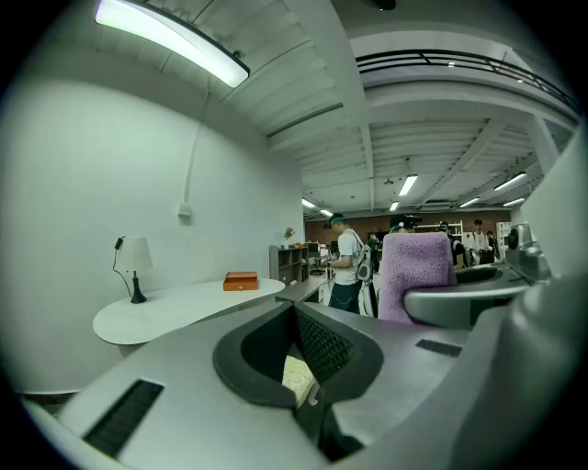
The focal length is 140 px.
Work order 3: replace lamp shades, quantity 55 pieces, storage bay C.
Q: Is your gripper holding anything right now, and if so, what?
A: Nothing that I can see.
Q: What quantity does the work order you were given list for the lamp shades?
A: 55 pieces
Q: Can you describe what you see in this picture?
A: I see a large indoor workspace with a white table holding a small lamp and an orange-brown box, people standing in the background, and a purple fuzzy object on the right.
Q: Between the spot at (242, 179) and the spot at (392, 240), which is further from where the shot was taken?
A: The spot at (242, 179) is more distant.
